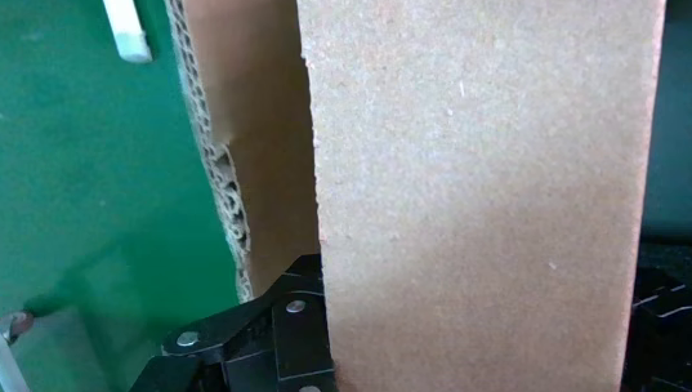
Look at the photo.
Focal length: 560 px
[INFO] the small box @ [483, 150] depth estimate (inches): 4
[INFO] the point at [623, 212] z distance from camera (inches): 4
[INFO] point-to-point distance the point at [38, 176]–the small box @ [483, 150] (inches): 60
[INFO] distance camera to the point at [182, 173] (inches): 49
[INFO] spatial distance the point at [633, 12] to the point at [80, 30] (inches): 49
[INFO] sensor-to-point at [549, 195] distance (inches): 4
